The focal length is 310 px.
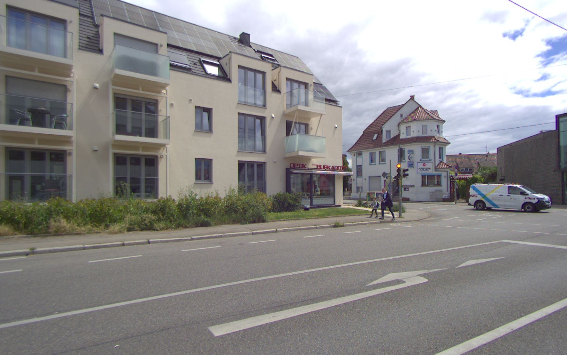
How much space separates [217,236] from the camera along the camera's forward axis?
34.2 ft

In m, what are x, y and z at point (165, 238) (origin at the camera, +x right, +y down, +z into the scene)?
(-3.65, 1.79, 9.65)

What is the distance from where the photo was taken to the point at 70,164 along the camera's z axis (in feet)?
42.9

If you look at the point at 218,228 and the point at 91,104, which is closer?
the point at 218,228

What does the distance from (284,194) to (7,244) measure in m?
12.9

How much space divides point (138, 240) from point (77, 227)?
2.47 metres

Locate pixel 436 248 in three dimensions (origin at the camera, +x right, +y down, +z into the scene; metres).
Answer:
(4.00, 1.78, 8.23)

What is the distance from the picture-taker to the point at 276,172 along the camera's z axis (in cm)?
2043

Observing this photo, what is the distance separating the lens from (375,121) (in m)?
48.5

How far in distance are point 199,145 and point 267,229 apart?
769cm

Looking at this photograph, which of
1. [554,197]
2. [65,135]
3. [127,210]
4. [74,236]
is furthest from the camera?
[554,197]

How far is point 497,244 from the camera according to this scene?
8.76 meters

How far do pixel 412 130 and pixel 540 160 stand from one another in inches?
581

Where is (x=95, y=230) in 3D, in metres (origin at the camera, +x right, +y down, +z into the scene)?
(-6.09, 1.66, 10.17)

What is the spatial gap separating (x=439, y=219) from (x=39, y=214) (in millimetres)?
17545

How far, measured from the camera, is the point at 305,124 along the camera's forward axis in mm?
22224

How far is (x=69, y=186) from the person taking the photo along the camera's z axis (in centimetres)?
1362

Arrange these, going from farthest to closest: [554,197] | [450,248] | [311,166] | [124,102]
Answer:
[554,197], [311,166], [124,102], [450,248]

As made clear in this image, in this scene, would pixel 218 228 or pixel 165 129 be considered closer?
pixel 218 228

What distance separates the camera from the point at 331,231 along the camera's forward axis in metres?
11.6

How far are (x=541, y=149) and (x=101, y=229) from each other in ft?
151

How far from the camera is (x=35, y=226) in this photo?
9.48 metres

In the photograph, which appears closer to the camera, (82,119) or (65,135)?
(65,135)
